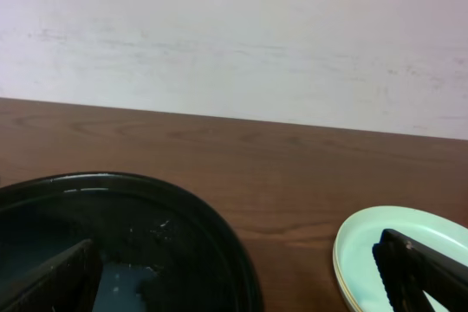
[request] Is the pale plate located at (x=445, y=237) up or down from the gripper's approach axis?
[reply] Down
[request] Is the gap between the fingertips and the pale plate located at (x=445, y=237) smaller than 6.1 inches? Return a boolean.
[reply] False
